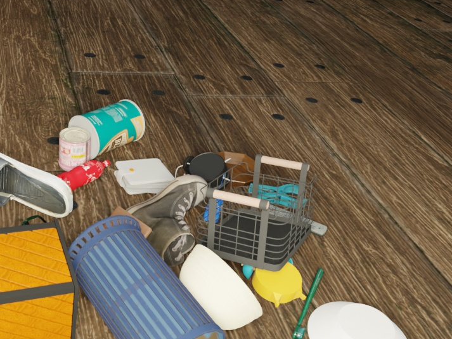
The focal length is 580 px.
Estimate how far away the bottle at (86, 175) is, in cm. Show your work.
Opposite edges: (65, 182), (110, 161)
Real size across the line of sight ≈ 10.2 cm
Apparent size = √((110 − 65)² + (182 − 161)²) = 50 px
Distance from the camera = focal length × real size ÷ apparent size = 580 × 10.2 ÷ 50 = 118.3 cm
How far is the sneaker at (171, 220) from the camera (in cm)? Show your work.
Opposite edges: (146, 238), (205, 197)
Real size across the line of sight ≈ 13.5 cm
Apparent size = √((205 − 146)² + (238 − 197)²) = 72 px
Distance from the camera = focal length × real size ÷ apparent size = 580 × 13.5 ÷ 72 = 108.8 cm
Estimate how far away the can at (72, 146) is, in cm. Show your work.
Opposite edges: (69, 126), (69, 170)
Real size across the line of sight ≈ 9.4 cm
Apparent size = 170 − 126 = 44 px
Distance from the camera = focal length × real size ÷ apparent size = 580 × 9.4 ÷ 44 = 123.9 cm
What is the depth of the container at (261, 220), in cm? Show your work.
Opposite edges: (197, 226), (327, 227)
Real size across the line of sight ≈ 23.9 cm
Apparent size = √((327 − 197)² + (227 − 226)²) = 130 px
Distance from the camera = focal length × real size ÷ apparent size = 580 × 23.9 ÷ 130 = 106.6 cm
